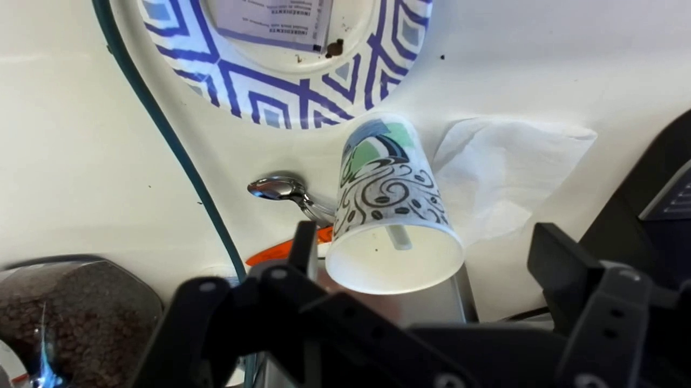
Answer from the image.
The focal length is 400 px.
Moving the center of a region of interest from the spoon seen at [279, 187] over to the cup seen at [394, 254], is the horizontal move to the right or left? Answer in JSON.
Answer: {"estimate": "right"}
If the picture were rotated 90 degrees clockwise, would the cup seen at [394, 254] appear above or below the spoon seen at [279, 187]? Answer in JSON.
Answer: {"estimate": "below"}
